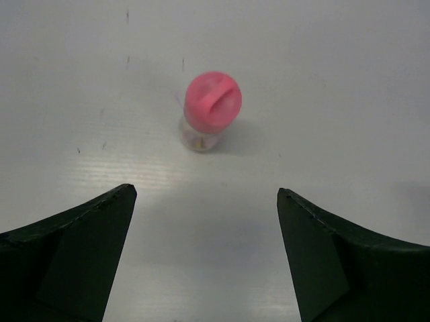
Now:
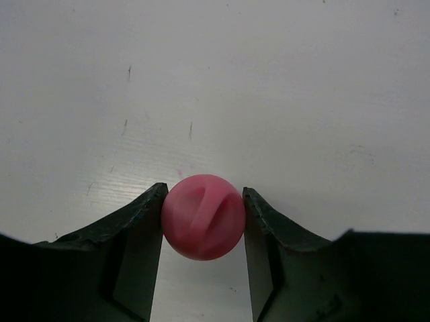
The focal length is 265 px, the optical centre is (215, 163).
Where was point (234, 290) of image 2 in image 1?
[225, 185]
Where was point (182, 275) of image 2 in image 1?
[184, 176]
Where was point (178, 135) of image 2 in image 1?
[173, 67]
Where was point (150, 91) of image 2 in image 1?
[147, 32]
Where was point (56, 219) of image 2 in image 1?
[77, 137]
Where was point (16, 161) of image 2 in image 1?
[36, 91]
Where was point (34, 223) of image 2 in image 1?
[59, 141]
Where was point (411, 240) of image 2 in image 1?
on the gripper
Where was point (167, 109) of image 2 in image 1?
[163, 46]
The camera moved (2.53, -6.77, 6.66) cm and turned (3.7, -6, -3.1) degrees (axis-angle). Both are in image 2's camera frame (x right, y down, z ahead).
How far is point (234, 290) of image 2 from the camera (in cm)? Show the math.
Match in image 1: (225, 185)
Lens distortion: small
With the camera's turn undone = (225, 185) rotated by (-3.7, 6, 3.1) degrees = (251, 204)
Parallax in y = 204 - 290 = -86 px
Pixels from centre = 204 - 163 = 41 px
Depth = (focal length * move down - pixels from centre * move ahead) / parallax = (265 * (-6.77) - 41 * 6.66) / (-86) = (-1794.05 - 273.06) / (-86) = -2067.11 / (-86) = 24.0 cm
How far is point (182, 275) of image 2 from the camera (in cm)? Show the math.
Match in image 1: (184, 176)
Lens distortion: small
With the camera's turn undone = (184, 176) rotated by (-3.7, 6, 3.1) degrees = (211, 192)
Parallax in y = 192 - 275 = -83 px
Pixels from centre = 192 - 163 = 29 px
Depth = (focal length * move down - pixels from centre * move ahead) / parallax = (265 * (-6.77) - 29 * 6.66) / (-83) = (-1794.05 - 193.14) / (-83) = -1987.19 / (-83) = 23.9 cm
